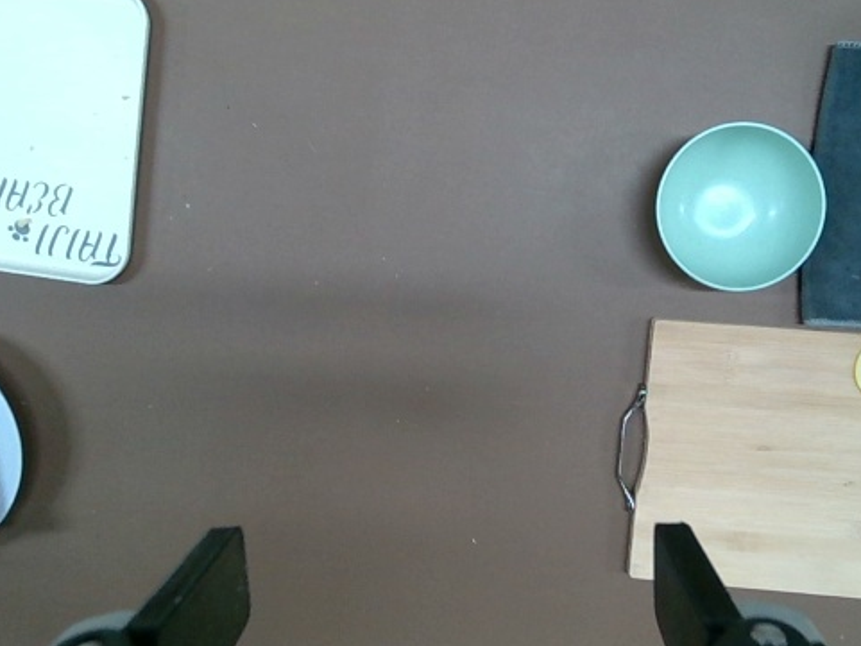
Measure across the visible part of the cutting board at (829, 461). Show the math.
Real size: about 23.7 cm
Endpoints: (816, 593), (843, 331)
Apparent size = sqrt((843 - 816)^2 + (593 - 331)^2) = 263 px
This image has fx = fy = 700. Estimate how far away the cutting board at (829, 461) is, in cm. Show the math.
Distance from the camera = focal length * real size / apparent size = 700 * 23.7 / 263 = 63.1 cm
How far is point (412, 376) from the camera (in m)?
0.626
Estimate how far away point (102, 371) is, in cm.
64.0
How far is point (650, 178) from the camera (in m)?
0.600
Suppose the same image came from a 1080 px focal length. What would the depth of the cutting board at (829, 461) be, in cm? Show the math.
Distance from the camera = focal length * real size / apparent size = 1080 * 23.7 / 263 = 97.3 cm
